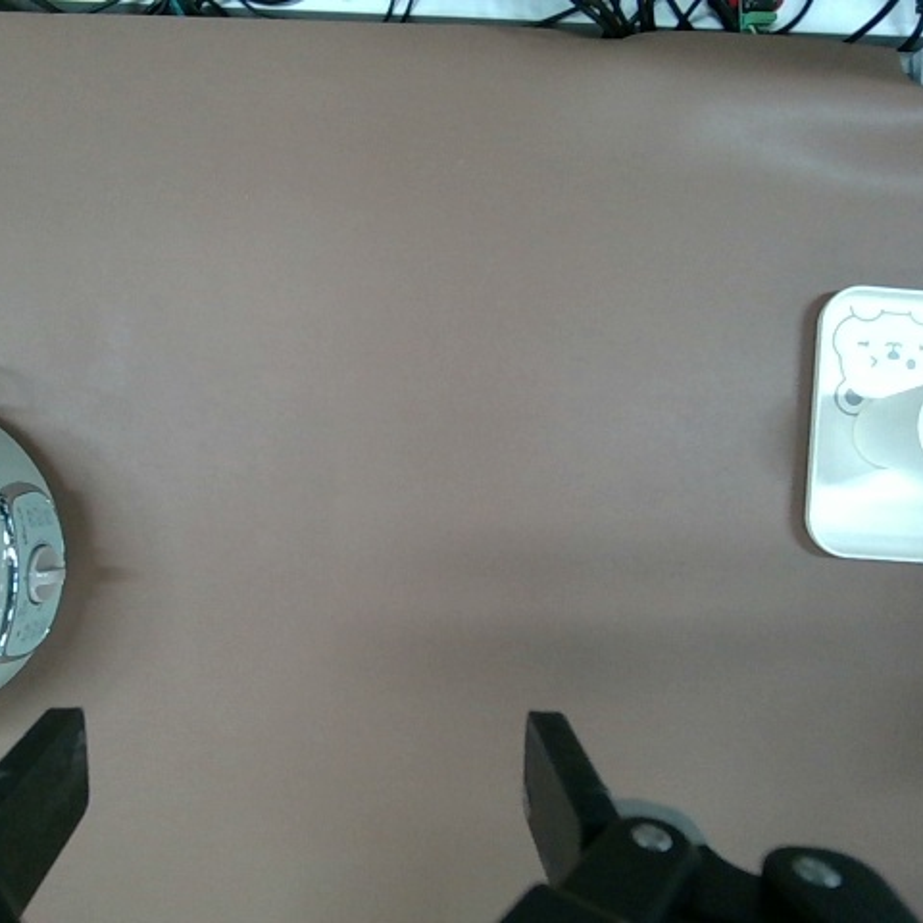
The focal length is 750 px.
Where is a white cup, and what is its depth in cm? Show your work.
Pixel: (908, 431)
Edge pixels: (907, 391), (907, 472)
Apparent span = 472 - 391 = 81 px
True span ≈ 6.1 cm
Distance from the camera = focal length * true span / apparent span = 750 * 6.1 / 81 = 56.5 cm
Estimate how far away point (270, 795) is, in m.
0.598
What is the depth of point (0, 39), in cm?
60.1
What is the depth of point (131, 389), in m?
0.600
